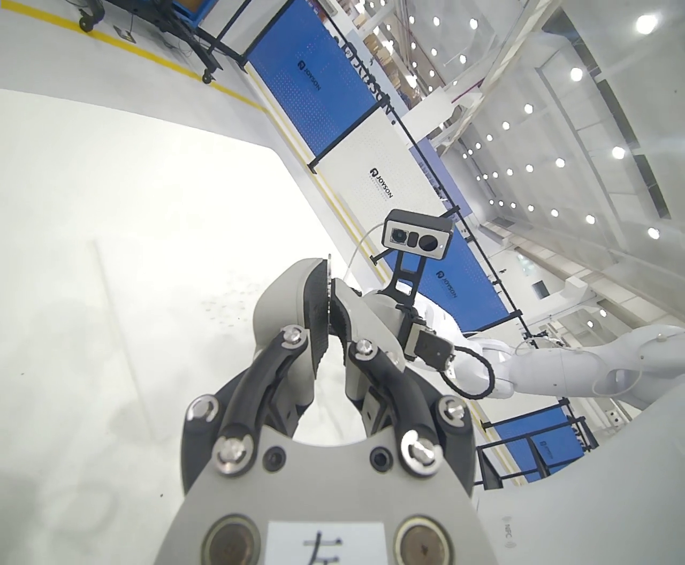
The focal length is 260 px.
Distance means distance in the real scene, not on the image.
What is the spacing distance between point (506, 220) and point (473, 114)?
2.725m

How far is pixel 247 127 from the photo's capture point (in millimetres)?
2169

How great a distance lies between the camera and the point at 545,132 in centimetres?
439.2

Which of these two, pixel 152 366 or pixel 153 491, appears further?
pixel 152 366

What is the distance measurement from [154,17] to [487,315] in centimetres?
392.4

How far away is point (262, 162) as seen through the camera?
60.2 cm

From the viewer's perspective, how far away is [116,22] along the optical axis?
4.549 ft

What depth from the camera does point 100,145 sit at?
28.1 centimetres

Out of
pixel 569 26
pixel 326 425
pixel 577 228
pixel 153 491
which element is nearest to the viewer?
pixel 153 491

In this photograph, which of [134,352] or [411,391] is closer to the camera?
[411,391]

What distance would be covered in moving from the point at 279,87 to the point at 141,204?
10.653 feet

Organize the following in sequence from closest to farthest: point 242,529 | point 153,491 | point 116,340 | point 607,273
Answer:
point 242,529 < point 153,491 < point 116,340 < point 607,273

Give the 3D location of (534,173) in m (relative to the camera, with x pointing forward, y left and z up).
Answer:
(5.286, -4.354, 2.351)

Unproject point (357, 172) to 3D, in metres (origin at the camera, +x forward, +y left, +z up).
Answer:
(2.880, -0.281, 1.246)

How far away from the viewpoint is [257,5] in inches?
89.41

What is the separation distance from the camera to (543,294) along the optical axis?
201.45 inches

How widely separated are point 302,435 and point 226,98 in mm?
2654

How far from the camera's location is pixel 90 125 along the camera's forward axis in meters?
0.280

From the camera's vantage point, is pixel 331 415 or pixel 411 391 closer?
pixel 411 391

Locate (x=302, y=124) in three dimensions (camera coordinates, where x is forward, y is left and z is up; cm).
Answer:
(285.0, 34.3, 178.4)

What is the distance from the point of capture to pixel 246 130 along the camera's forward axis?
2.150 m

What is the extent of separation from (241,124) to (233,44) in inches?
49.32

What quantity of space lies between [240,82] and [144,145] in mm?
2961
